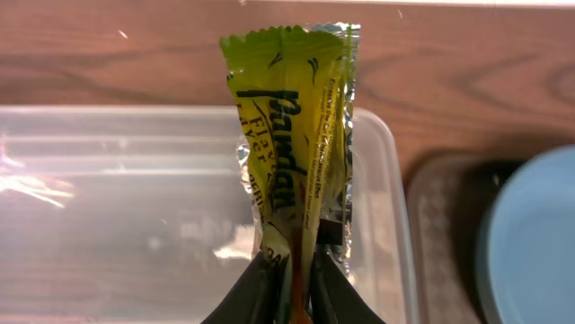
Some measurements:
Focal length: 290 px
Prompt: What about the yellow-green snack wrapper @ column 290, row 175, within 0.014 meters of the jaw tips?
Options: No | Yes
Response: No

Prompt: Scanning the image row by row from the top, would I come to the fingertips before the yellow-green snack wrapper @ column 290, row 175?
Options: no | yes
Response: no

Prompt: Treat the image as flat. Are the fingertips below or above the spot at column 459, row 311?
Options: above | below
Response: above

